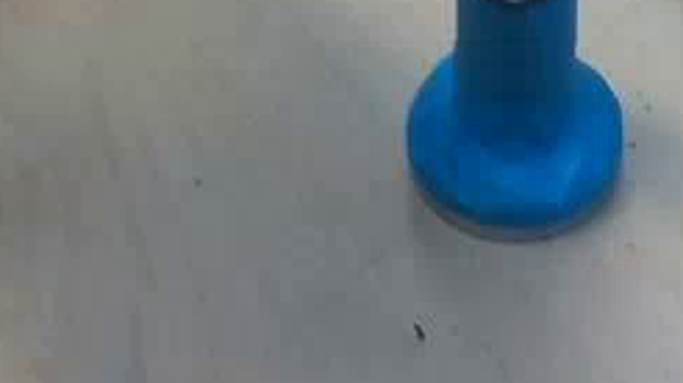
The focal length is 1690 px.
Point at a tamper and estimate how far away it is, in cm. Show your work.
Pixel: (515, 106)
Opposite edges: (428, 77), (601, 77)
Size in pixels = 601 - 428 = 173 px
Real size ≈ 4.0 cm
Depth = focal length × real size / size in pixels = 1690 × 4.0 / 173 = 39.1 cm
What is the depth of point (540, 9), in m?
0.343
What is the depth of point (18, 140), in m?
0.405
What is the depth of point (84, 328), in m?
0.376
